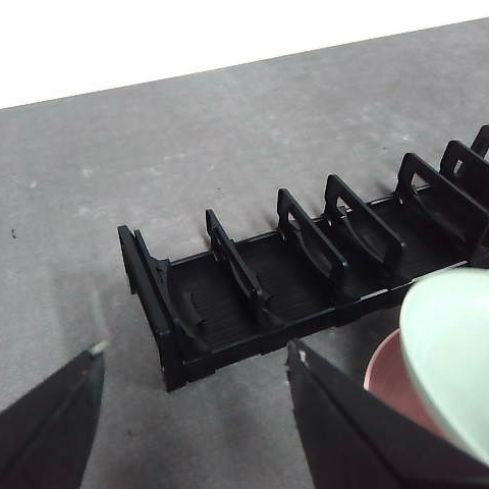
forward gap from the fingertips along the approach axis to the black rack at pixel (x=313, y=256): 11.4 inches
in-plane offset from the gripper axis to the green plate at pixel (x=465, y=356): right: 6.7 inches, down: 3.9 inches
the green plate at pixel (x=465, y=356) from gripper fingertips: 9.8 inches
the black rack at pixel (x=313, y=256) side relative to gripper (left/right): right
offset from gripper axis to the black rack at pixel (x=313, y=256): right: 4.1 inches, down: 3.4 inches
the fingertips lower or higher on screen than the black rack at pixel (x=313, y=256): lower
